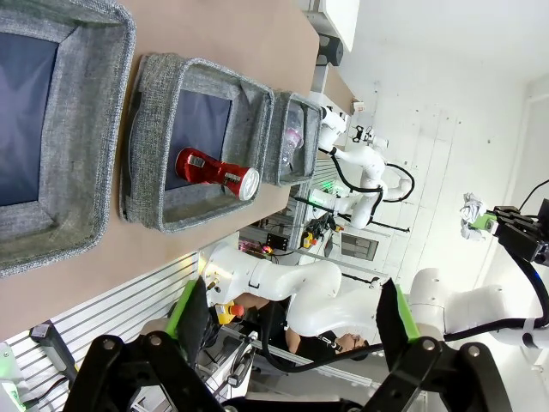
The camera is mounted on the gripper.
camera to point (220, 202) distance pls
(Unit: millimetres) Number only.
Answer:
576
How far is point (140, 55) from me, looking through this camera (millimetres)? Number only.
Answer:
334
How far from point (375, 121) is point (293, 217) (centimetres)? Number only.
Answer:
194.8
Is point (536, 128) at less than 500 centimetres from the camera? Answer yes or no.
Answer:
yes
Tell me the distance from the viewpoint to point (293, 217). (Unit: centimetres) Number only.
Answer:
204.4
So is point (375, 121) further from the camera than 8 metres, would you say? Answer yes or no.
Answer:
no
